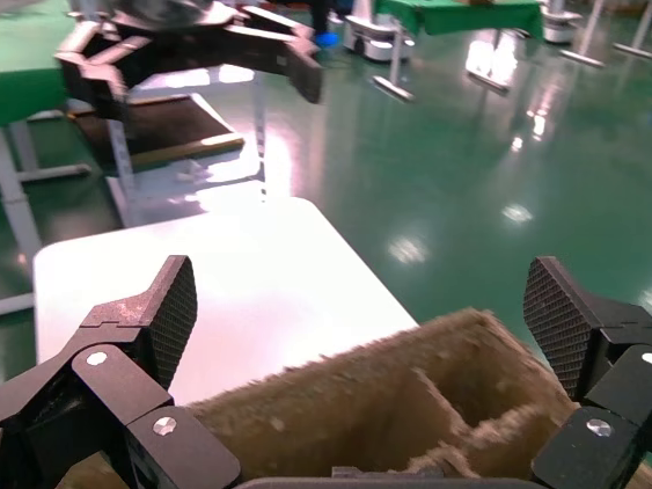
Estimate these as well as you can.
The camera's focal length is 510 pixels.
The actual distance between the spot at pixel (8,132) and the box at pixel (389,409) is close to 2.86m.
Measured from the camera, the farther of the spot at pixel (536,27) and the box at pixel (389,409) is the spot at pixel (536,27).
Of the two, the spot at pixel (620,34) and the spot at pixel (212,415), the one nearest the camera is the spot at pixel (212,415).
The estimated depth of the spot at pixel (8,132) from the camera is 2.62m.
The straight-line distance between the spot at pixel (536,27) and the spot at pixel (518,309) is 2.83m.
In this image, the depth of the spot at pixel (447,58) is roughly 4.54m.
